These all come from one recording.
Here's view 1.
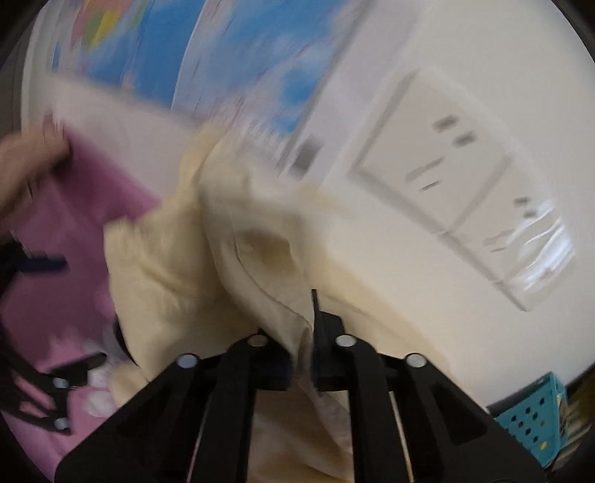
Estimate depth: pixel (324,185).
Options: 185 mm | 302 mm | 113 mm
185 mm
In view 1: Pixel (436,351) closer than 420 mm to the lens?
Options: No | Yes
Yes
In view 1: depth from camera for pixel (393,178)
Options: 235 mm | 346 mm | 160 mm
160 mm
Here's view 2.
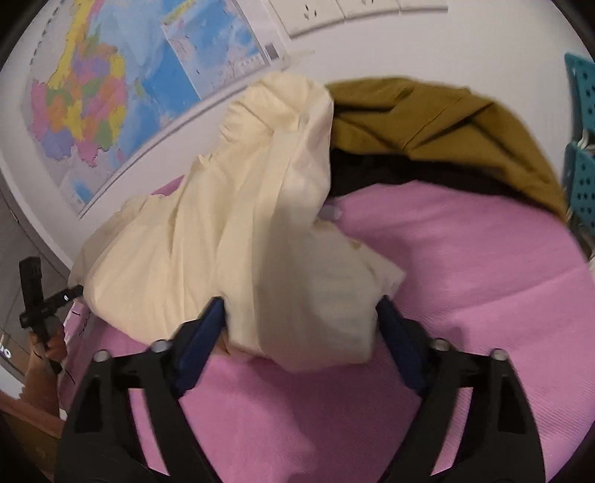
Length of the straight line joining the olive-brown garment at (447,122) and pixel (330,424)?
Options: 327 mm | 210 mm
210 mm
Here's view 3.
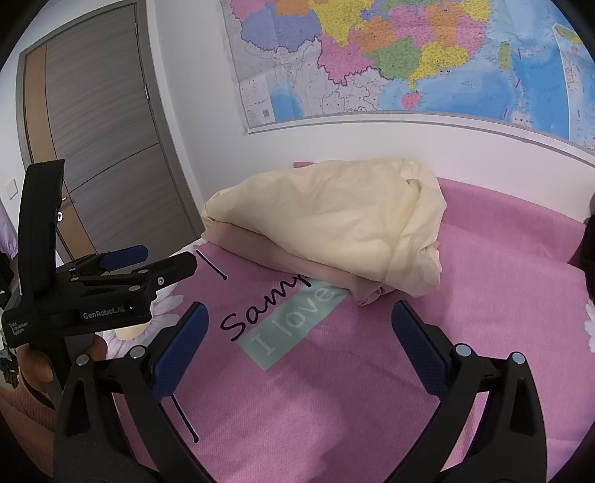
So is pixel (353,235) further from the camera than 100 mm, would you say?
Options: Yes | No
Yes
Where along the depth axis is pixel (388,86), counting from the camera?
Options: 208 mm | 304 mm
304 mm
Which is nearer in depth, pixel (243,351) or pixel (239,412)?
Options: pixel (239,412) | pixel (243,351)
pixel (239,412)
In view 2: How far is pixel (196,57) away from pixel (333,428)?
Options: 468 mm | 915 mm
468 mm
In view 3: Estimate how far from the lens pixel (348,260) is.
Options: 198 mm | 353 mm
198 mm
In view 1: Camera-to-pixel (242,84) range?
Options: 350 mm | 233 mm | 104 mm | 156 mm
156 mm
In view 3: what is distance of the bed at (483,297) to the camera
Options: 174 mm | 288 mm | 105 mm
174 mm
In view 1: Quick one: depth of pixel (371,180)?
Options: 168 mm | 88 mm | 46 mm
168 mm
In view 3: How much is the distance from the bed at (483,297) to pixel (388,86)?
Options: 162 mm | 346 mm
346 mm
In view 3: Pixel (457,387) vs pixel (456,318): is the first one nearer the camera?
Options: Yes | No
Yes
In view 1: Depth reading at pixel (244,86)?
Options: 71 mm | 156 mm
156 mm
